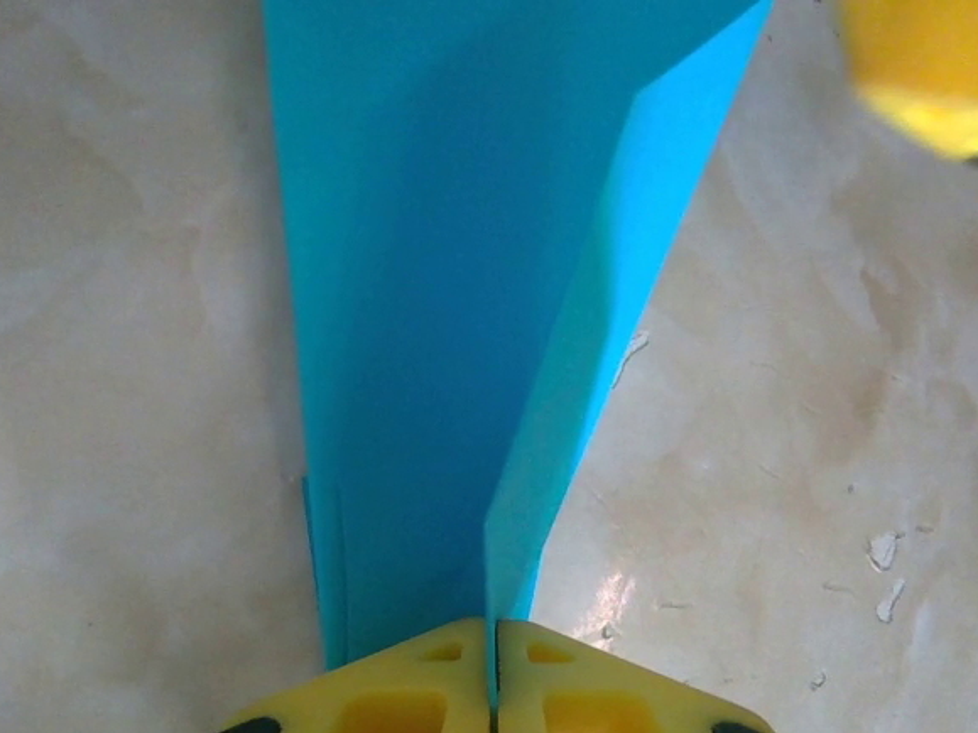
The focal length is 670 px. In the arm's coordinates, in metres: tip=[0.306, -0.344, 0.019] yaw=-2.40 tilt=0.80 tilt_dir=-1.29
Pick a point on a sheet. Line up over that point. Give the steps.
Sheet: pixel (434, 289)
Going straight down, the gripper lands at: (485, 650)
Offset right in the picture ≈ -0.012 m
Offset up in the picture ≈ 0.052 m
Picture right, in the arm's axes = (cos(yaw), sin(yaw)) = (cos(-2.40), sin(-2.40)) = (-0.737, -0.675)
Picture up, in the arm's axes = (-sin(yaw), cos(yaw)) = (0.675, -0.737)
Move = offset right · picture right + offset up · picture up = -0.012 · (-0.737, -0.675) + 0.052 · (0.675, -0.737) = (0.044, -0.030) m
New position = tip + move = (0.306, -0.344) + (0.044, -0.030) = (0.350, -0.374) m
Distance to move = √(0.044² + (-0.030)²) = 0.053 m
Lined up before moving (within 0.02 m)? 0.053 ≥ 0.02, so no
